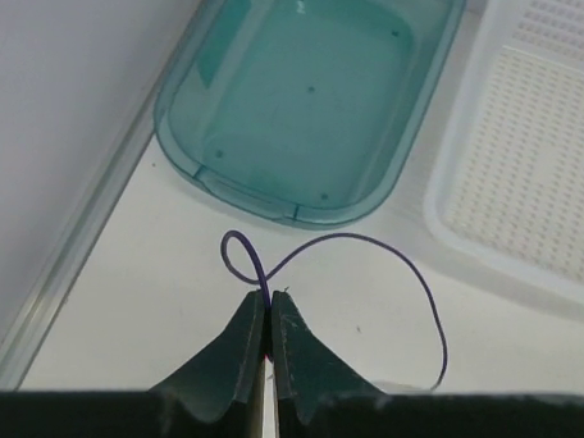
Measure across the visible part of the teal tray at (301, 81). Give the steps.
Physical size ≈ 27.0 cm
Opposite edges: (196, 18), (424, 109)
Size in pixels = √((424 - 196)² + (109 - 18)²) = 245 px
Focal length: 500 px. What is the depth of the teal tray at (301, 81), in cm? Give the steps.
Distance = focal length · physical size / size in pixels = 500 · 27.0 / 245 = 55.1 cm
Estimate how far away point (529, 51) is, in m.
0.611
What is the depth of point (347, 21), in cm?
63.2
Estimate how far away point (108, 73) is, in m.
0.546
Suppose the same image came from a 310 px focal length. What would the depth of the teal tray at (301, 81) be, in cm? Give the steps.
Distance = focal length · physical size / size in pixels = 310 · 27.0 / 245 = 34.2 cm
